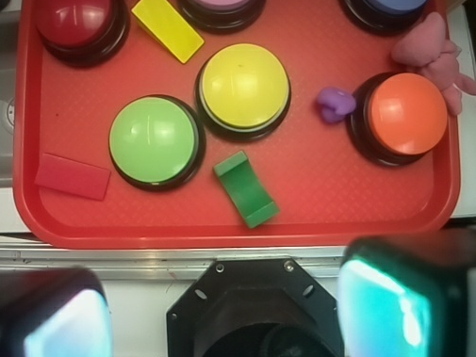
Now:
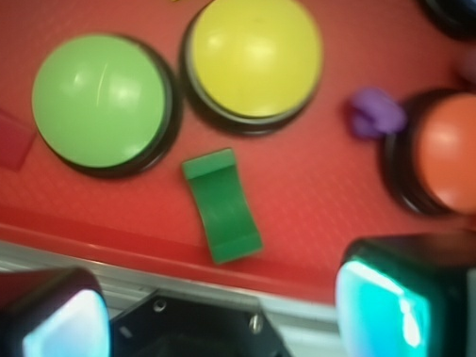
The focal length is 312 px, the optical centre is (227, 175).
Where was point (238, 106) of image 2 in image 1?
[240, 122]
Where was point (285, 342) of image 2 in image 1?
[314, 278]
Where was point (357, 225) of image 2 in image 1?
[347, 185]
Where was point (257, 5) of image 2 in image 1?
[237, 56]
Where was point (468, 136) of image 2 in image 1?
[405, 101]
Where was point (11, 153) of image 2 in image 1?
[97, 188]
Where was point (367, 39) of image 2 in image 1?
[319, 54]
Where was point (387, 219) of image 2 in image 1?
[368, 175]
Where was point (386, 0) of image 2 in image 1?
[327, 24]
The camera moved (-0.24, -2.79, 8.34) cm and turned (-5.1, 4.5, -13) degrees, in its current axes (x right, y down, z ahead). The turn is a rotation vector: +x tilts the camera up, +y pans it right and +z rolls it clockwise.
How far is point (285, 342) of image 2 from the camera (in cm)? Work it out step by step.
Match in image 1: (314, 278)
Lens distortion: small
Without the rotation = (314, 278) rotated by (5.1, -4.5, 13) degrees = (265, 260)
Disparity in y = 260 − 342 = -82 px
Pixels from centre = 260 − 175 = 85 px
Depth = (focal length × move down − pixels from centre × move ahead) / disparity = (312 × (-2.79) − 85 × 8.34) / (-82) = (-870.48 − 708.9) / (-82) = -1579.38 / (-82) = 19.3 cm
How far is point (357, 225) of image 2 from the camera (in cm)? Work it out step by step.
Match in image 1: (347, 185)
Lens distortion: small
Without the rotation = (347, 185) rotated by (5.1, -4.5, 13) degrees = (318, 181)
Disparity in y = 181 − 225 = -44 px
Pixels from centre = 181 − 175 = 6 px
Depth = (focal length × move down − pixels from centre × move ahead) / disparity = (312 × (-2.79) − 6 × 8.34) / (-44) = (-870.48 − 50.04) / (-44) = -920.52 / (-44) = 20.9 cm
